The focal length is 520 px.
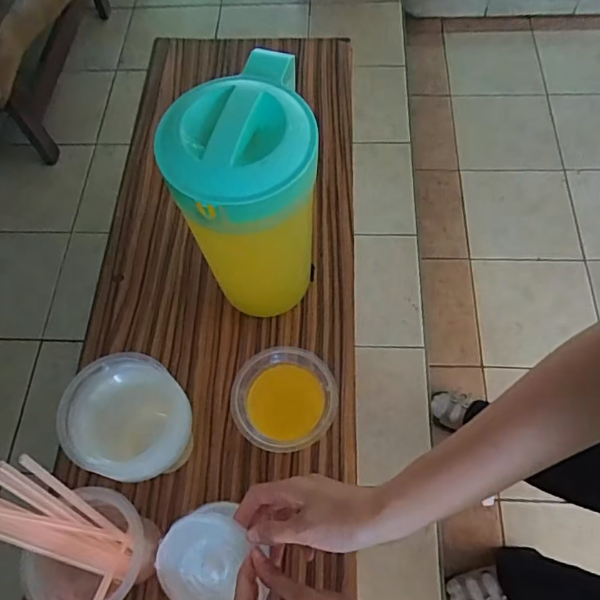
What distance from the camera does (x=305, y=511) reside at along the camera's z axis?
38.5cm

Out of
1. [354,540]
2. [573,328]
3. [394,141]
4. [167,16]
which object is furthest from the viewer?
[167,16]

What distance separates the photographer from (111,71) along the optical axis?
1543 mm

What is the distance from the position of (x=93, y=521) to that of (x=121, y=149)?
1.207 metres

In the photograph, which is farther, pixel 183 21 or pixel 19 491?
pixel 183 21

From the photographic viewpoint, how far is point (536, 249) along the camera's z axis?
1.365 metres

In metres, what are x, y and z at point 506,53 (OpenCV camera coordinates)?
(0.655, -0.782, 1.636)

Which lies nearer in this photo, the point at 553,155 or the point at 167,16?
the point at 553,155

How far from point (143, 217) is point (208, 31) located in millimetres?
1304

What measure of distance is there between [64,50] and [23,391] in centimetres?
98.0

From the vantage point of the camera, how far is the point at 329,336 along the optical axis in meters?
0.577

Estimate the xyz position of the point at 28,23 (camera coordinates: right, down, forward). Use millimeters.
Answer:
(-631, -641, 1195)

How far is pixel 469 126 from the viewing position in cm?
153.5

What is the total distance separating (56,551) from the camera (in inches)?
15.90

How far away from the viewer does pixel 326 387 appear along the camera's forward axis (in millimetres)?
452

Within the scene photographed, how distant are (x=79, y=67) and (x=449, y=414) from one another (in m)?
1.389

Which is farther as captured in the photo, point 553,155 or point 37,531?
point 553,155

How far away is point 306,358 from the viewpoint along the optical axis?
46.2 centimetres

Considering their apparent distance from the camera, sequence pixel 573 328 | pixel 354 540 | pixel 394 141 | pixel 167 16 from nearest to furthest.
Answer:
pixel 354 540 < pixel 573 328 < pixel 394 141 < pixel 167 16

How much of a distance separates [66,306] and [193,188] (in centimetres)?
94.7

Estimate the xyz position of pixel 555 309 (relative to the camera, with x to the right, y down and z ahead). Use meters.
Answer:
(0.635, 0.024, 1.299)

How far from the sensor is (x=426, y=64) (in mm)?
1651

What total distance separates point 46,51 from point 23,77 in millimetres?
153
